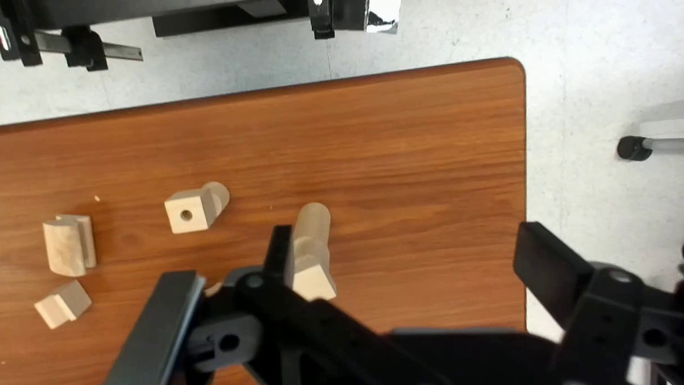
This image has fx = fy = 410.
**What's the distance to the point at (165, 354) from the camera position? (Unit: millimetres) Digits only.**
85

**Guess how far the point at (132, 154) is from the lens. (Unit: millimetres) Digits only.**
386

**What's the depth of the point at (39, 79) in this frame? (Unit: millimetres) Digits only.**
1139

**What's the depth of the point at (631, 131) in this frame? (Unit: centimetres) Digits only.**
117.1

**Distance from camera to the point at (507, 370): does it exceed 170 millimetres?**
No

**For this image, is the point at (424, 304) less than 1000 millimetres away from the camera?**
Yes

